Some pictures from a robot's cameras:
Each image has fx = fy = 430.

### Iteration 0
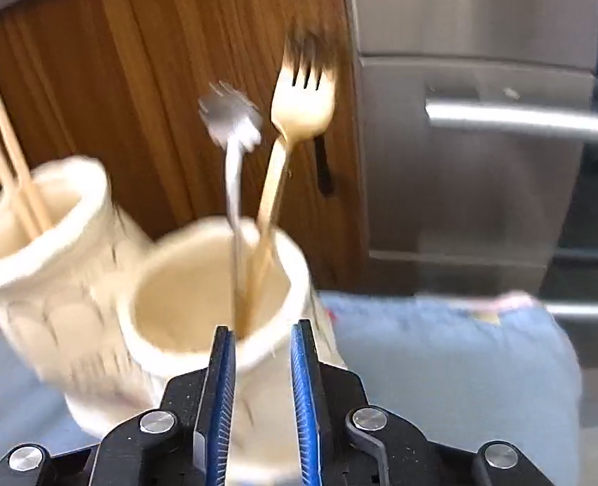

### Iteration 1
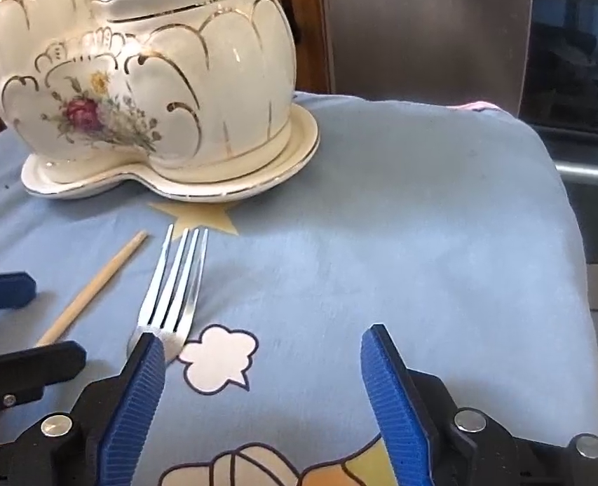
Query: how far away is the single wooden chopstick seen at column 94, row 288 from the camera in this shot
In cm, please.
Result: 18.1 centimetres
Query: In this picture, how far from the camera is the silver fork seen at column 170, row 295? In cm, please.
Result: 17.7 centimetres
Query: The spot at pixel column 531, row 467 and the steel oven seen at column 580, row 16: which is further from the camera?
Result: the steel oven seen at column 580, row 16
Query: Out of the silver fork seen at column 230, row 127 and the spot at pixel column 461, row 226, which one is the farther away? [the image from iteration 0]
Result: the spot at pixel column 461, row 226
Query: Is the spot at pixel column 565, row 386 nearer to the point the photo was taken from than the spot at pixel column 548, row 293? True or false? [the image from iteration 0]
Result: true
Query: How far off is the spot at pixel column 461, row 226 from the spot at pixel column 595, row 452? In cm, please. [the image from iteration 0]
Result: 59.9 centimetres
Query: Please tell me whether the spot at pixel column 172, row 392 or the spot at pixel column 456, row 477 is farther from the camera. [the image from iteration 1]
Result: the spot at pixel column 172, row 392
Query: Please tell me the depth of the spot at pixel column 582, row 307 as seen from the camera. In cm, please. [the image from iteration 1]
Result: 15.1 centimetres
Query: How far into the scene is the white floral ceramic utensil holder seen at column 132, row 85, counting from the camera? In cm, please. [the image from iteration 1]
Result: 15.8 centimetres
